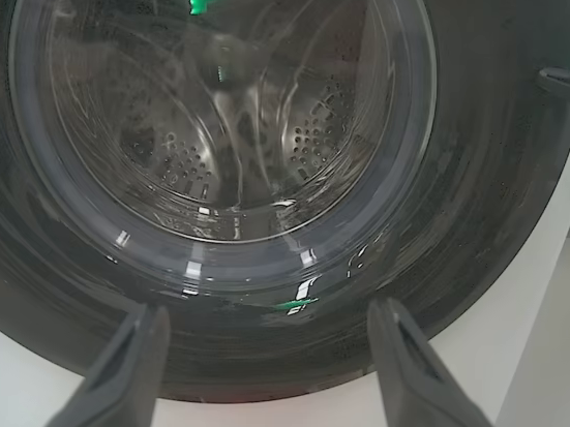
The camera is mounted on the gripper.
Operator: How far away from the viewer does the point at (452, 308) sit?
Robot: It's 40.2 centimetres away.
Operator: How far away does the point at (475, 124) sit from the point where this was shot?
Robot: 35.6 centimetres or so.
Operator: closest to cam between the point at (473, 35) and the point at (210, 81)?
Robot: The point at (473, 35) is the nearer one.
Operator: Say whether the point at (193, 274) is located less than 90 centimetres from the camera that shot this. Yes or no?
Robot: Yes
